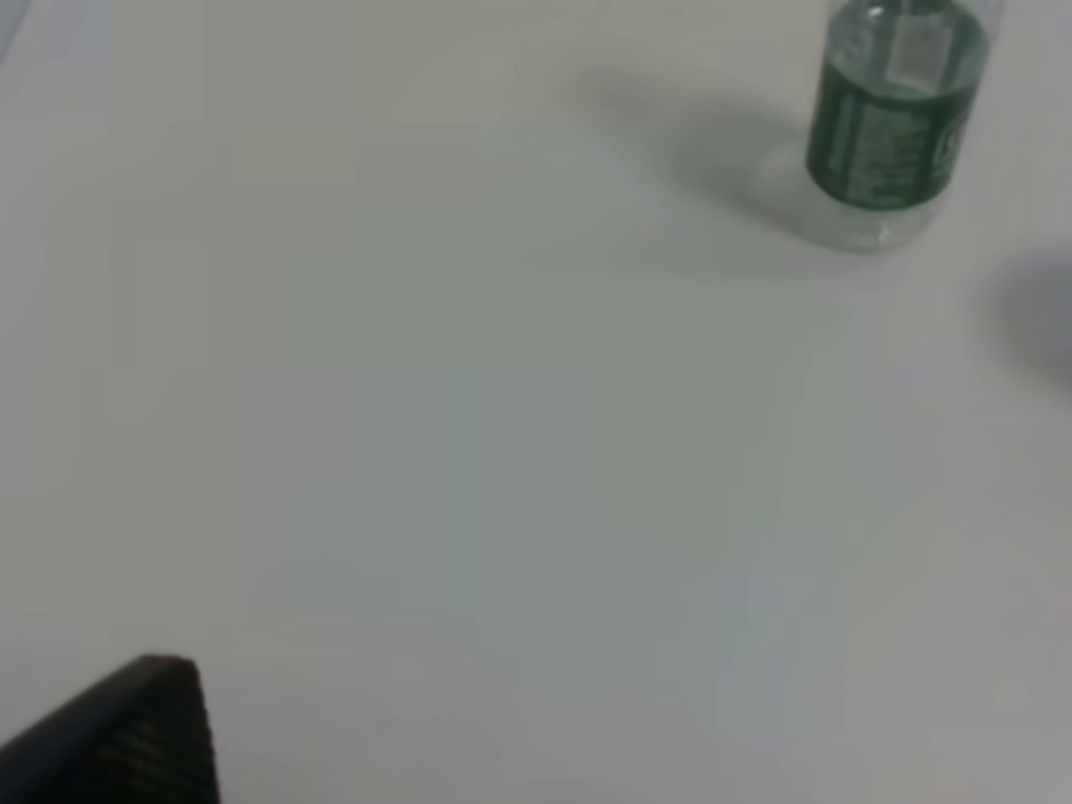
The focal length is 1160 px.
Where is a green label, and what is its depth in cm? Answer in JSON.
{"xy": [881, 152], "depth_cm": 37.3}
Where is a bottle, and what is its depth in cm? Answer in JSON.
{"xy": [902, 58], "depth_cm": 35.0}
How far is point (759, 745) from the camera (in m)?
0.312
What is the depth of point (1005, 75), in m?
0.466
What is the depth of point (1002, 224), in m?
0.420
